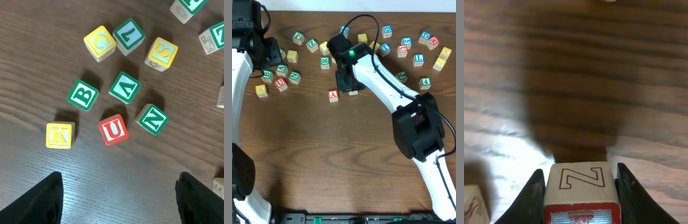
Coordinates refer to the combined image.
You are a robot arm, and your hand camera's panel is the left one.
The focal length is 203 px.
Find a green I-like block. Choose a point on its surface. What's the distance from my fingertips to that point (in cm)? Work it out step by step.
Where the fingertips would meet: at (116, 183), depth ≈ 9.5 cm
Green I-like block: at (129, 35), depth ≈ 24.7 cm
Ahead = object depth − fingertip depth = 24.7 − 9.5 = 15.2 cm
Right of the fingertips ≈ 1.4 cm
Down from the fingertips ≈ -12.8 cm
Distance = √(ahead² + right² + down²) = √(15.2² + 1.4² + (-12.8)²) = 19.9 cm
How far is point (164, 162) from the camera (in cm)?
28.6
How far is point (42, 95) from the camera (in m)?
0.272
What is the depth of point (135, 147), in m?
0.282
